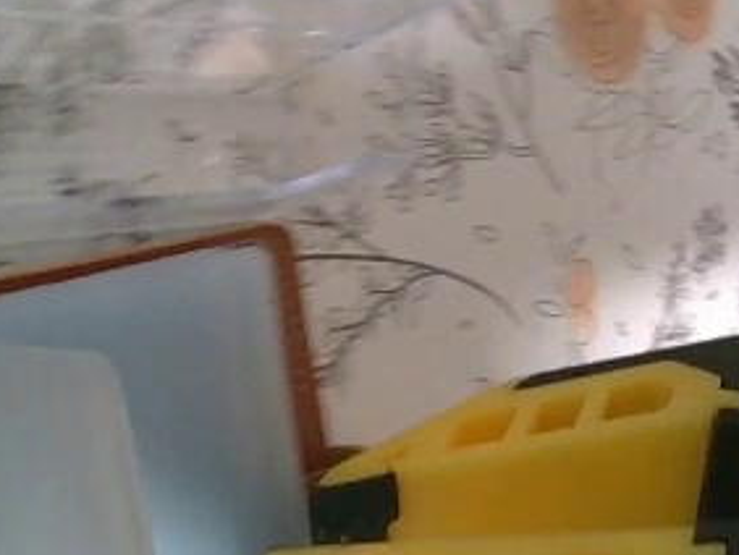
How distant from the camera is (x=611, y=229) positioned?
0.25 meters

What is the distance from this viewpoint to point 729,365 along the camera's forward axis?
14.3 centimetres

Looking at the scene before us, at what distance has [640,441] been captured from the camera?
134 millimetres

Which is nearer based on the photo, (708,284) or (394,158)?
(394,158)

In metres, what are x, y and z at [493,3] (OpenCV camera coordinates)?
(0.025, -0.055, 0.216)

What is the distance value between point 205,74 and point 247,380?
0.05m

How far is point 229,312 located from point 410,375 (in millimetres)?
55

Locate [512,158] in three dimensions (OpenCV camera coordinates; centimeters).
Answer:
(3.0, -2.5, 22.0)

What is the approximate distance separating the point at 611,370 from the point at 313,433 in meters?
0.05

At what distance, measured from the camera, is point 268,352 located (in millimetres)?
158

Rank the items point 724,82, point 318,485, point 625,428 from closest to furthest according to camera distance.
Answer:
point 625,428 → point 318,485 → point 724,82

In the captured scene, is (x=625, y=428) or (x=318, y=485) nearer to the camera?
(x=625, y=428)

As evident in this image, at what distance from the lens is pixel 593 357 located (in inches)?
9.54

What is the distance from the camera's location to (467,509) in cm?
14.7

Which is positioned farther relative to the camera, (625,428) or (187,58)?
(187,58)

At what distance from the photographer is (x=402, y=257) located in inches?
7.72

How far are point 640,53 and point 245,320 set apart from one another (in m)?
0.14

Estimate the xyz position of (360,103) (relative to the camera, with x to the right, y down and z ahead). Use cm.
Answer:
(-0.2, -3.1, 18.8)

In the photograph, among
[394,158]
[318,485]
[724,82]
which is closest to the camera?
[318,485]

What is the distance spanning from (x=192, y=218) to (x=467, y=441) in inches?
2.16

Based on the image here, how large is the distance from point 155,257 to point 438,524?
0.06 meters

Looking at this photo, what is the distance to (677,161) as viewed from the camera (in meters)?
0.27

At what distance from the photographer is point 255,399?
0.508ft
